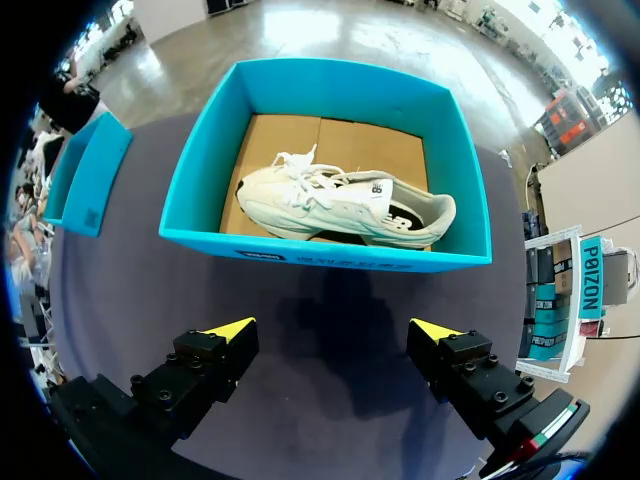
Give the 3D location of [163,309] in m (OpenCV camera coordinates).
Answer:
(-0.306, 0.115, 0.273)

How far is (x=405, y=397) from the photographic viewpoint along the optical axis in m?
0.28

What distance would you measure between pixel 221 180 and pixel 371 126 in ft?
0.97

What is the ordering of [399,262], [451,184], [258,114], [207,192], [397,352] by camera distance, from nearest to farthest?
[399,262] → [207,192] → [451,184] → [397,352] → [258,114]

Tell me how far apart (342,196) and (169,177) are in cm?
36.9

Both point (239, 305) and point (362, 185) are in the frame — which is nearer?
point (362, 185)

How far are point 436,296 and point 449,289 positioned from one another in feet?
0.10

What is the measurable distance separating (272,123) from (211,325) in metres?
0.38

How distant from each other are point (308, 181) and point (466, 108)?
600 mm

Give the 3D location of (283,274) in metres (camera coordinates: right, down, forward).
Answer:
(-0.076, 0.043, 0.308)

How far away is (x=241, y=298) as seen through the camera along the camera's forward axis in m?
0.29

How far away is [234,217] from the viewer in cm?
30.9

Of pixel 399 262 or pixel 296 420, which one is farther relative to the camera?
pixel 296 420

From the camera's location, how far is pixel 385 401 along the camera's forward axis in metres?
0.28

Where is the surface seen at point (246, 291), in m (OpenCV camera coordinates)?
(-0.134, 0.070, 0.297)

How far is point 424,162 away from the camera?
36.3 cm

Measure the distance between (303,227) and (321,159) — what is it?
153 millimetres

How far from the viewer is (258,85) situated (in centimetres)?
27.4

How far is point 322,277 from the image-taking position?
0.31 metres

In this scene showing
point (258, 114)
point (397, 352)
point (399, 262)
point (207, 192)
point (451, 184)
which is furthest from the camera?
point (258, 114)

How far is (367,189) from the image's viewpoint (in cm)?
22.2

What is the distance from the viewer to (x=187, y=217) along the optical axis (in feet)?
0.68

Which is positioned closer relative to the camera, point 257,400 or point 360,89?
point 257,400
